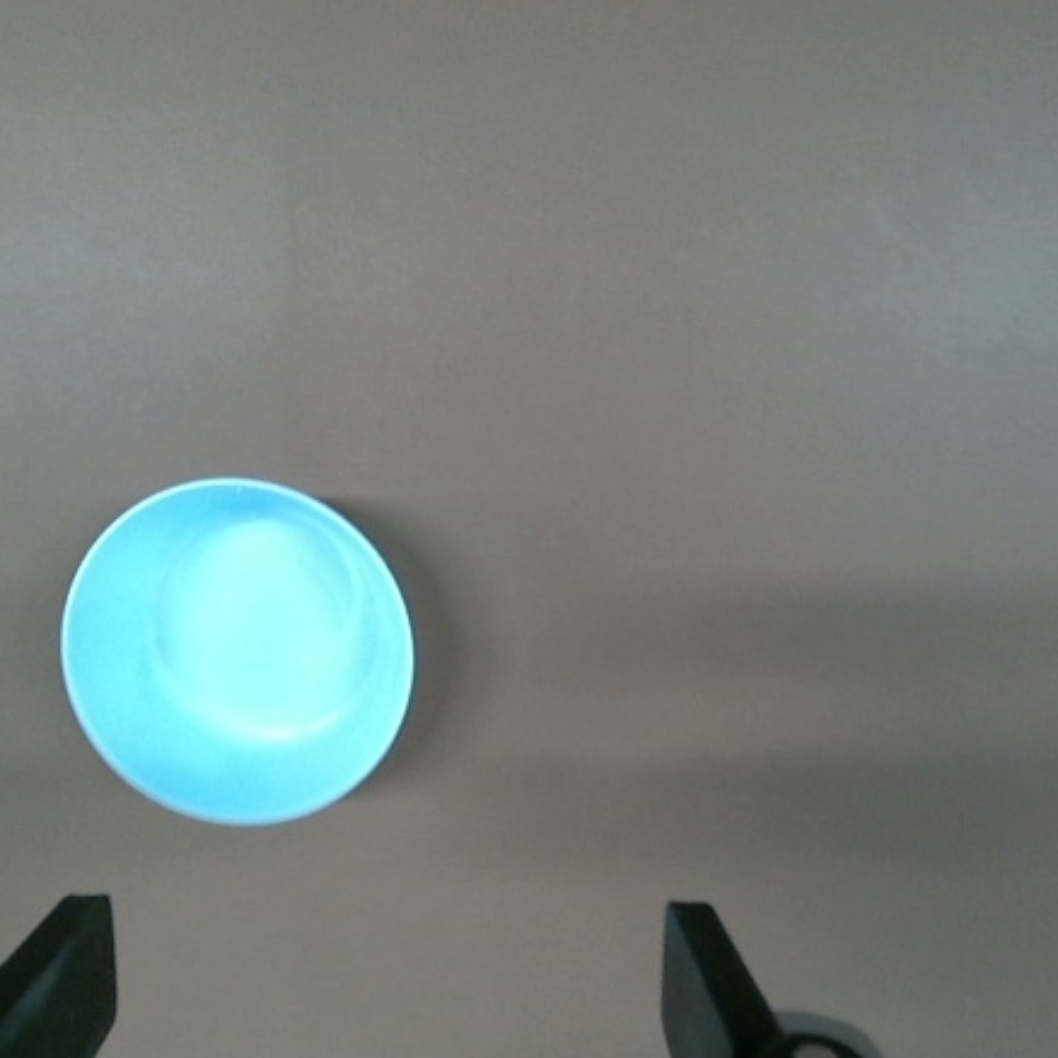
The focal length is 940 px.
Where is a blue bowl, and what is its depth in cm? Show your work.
Pixel: (237, 648)
Endpoints: (237, 479), (237, 824)
Size in the image = 824 − 479 = 345 px
Physical size ≈ 12.1 cm
Depth = focal length × physical size ÷ size in the image = 940 × 12.1 ÷ 345 = 33.0 cm
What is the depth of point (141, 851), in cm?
37.5
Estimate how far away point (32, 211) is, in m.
0.33
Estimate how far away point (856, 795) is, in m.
0.36
